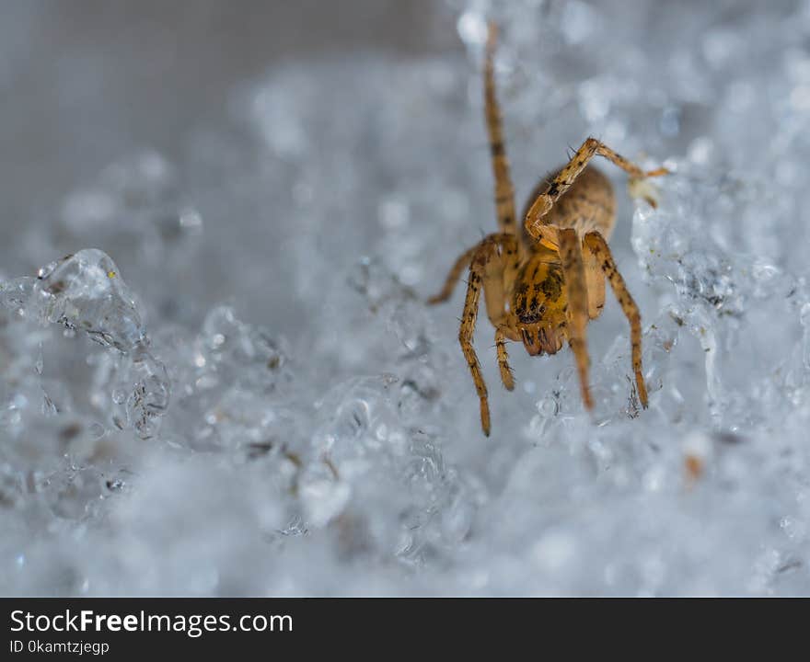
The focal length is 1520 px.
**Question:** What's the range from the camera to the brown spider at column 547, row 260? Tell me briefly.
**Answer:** The brown spider at column 547, row 260 sits about 4.5 cm away.

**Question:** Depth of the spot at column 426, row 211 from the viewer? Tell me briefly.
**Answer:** 5.5 cm, roughly.

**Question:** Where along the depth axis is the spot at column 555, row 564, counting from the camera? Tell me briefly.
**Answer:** Estimated at 4.0 cm.

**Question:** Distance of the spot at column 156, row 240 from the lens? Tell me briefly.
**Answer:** Around 5.4 cm.

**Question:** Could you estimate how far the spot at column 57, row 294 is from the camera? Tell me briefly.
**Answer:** 4.1 cm or so.

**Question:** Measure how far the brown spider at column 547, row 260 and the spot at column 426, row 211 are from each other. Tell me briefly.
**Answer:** Just about 1.1 cm.

